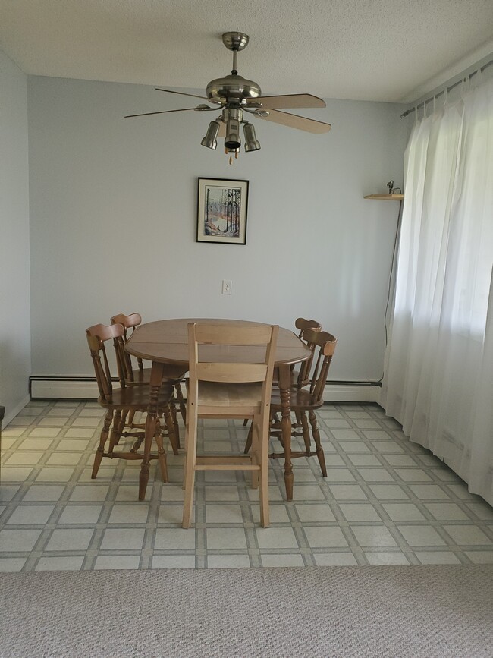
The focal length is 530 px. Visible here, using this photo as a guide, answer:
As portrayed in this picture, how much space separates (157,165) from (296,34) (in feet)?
5.25

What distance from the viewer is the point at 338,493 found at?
293cm

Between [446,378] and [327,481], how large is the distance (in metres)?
0.99

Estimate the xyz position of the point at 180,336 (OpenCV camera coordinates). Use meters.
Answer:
(-0.40, 0.05, 3.18)

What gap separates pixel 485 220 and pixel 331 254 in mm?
1521

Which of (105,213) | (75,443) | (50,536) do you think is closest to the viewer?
(50,536)

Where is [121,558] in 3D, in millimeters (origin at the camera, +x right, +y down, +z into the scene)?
(-533, 981, 2242)

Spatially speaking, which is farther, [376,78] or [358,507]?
[376,78]

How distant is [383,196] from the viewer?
412 cm

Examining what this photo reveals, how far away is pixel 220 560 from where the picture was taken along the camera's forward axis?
7.44ft

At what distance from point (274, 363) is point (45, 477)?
1497mm

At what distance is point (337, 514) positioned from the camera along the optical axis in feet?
8.84

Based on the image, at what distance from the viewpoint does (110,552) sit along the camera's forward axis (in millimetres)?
2289

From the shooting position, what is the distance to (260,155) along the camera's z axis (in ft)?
13.7

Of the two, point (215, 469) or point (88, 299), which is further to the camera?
point (88, 299)

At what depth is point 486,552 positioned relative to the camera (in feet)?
7.94

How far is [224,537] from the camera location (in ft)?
8.02

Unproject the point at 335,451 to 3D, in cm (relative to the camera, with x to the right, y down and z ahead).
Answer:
(60, 82, 351)

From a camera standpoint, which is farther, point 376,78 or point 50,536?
point 376,78

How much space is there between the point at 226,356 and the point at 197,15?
175 centimetres

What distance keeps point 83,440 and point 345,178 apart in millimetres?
2834

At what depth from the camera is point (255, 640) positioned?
1815 millimetres

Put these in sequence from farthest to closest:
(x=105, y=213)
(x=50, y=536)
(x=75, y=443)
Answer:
1. (x=105, y=213)
2. (x=75, y=443)
3. (x=50, y=536)
